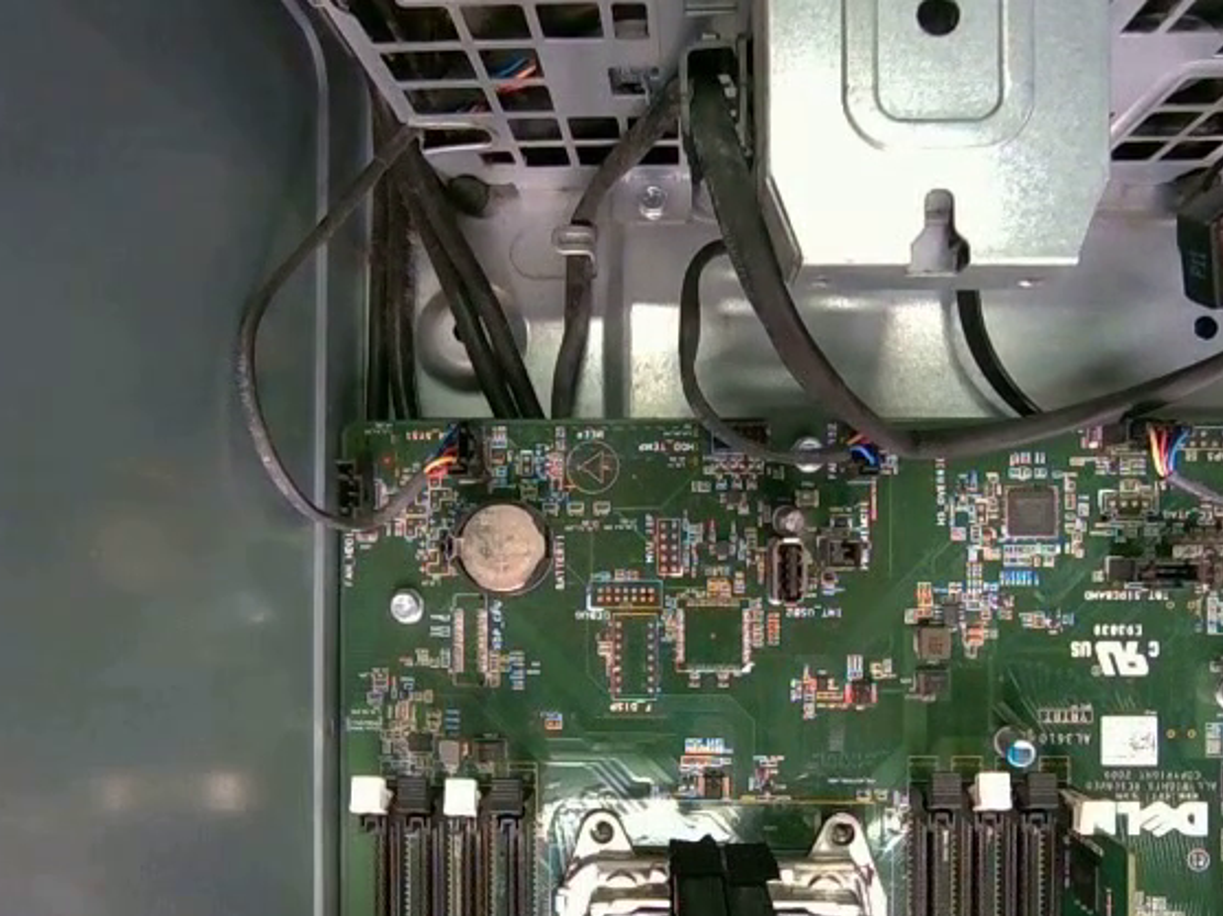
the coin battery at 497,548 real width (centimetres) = 2.2
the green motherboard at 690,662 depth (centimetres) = 20.4
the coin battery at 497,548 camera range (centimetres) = 19.9
